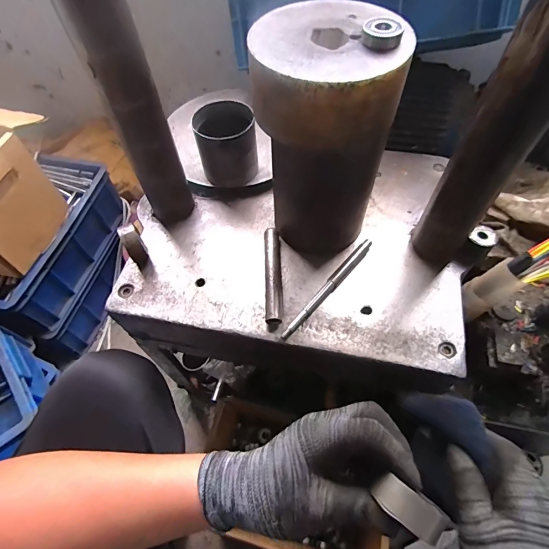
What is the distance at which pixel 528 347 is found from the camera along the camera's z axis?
0.494 m

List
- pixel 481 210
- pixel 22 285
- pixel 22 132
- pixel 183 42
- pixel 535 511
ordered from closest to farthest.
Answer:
pixel 535 511, pixel 481 210, pixel 22 285, pixel 183 42, pixel 22 132

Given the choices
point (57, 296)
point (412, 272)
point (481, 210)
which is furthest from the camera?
point (57, 296)

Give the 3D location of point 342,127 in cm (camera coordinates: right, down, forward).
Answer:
(6.0, -13.1, 30.4)

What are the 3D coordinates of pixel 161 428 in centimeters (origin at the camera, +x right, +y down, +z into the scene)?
(-13.3, 18.1, 40.4)

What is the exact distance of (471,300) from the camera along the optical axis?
50.1 centimetres

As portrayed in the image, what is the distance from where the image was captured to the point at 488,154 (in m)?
0.332

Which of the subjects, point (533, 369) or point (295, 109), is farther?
point (533, 369)

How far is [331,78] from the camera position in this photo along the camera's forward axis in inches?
10.71

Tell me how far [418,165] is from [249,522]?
547mm

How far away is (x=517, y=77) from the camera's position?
280mm

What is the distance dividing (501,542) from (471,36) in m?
0.604

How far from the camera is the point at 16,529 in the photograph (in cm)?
25.7

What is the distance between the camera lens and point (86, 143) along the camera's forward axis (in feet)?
3.517

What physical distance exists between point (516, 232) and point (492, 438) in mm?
388

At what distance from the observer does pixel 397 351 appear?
1.356 ft

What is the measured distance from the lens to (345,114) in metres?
0.293

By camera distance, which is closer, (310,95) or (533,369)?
(310,95)

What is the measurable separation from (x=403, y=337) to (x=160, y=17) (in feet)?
3.159

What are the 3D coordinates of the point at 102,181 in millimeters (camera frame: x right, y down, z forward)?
(-414, -225, 828)

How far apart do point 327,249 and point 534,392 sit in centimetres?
35.5

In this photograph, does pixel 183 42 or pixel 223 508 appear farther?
pixel 183 42

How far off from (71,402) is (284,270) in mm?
297
